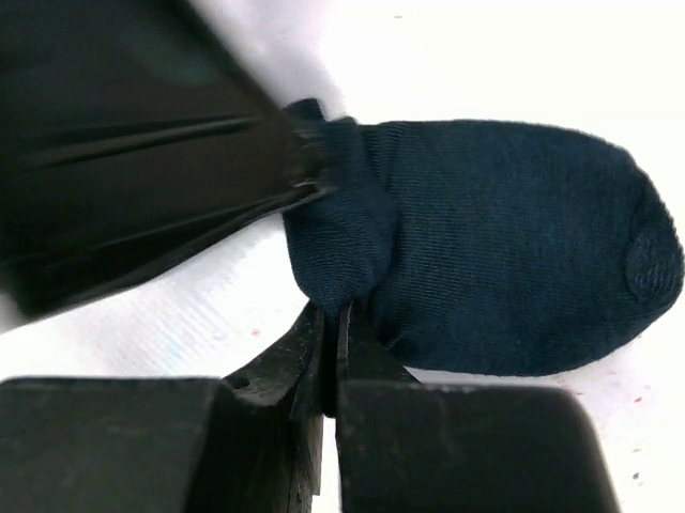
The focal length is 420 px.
1. the depth at the spot at pixel (440, 59) in inches? Use a full sentence.
The spot at pixel (440, 59) lies at roughly 5.6 inches from the camera.
2. Estimate the distance from the camera to the spot at pixel (636, 435). Report lengths in inches. Use a full sentence.
Relative to the camera, the spot at pixel (636, 435) sits at a depth of 5.6 inches.
3. What's the range from the camera to the spot at pixel (355, 148) in inches? Use a full sentence.
Along the camera's viewing axis, the spot at pixel (355, 148) is 5.6 inches out.
